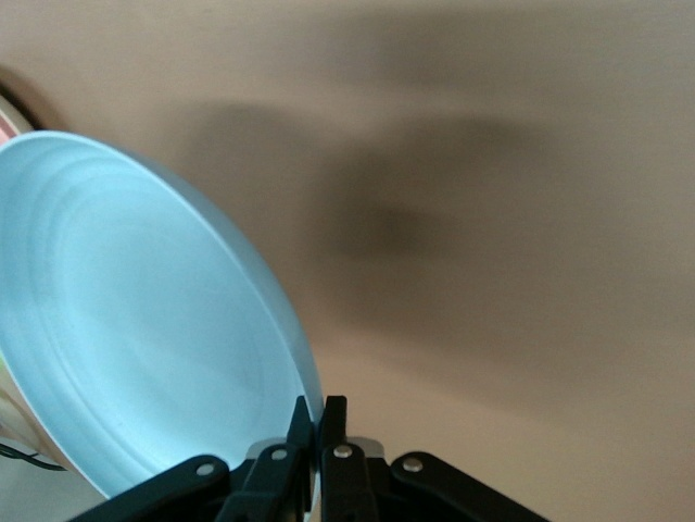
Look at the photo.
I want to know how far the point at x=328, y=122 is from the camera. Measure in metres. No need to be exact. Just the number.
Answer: 0.25
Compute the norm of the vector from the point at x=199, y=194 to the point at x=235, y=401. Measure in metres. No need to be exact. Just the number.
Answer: 0.10
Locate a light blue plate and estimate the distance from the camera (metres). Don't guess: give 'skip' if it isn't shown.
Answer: x=142, y=315, 0.18 m
